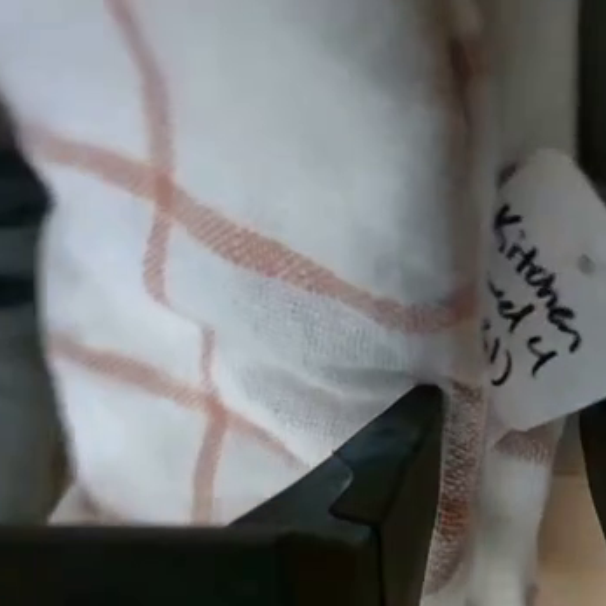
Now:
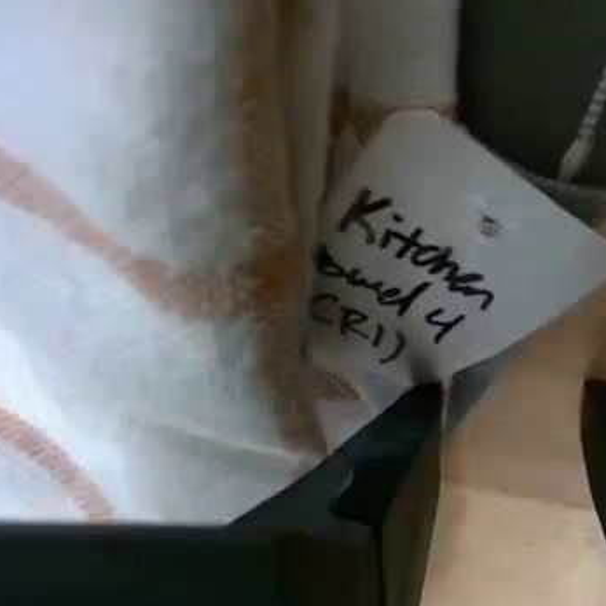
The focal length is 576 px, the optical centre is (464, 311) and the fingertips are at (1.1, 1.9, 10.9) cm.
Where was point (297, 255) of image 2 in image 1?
[476, 291]
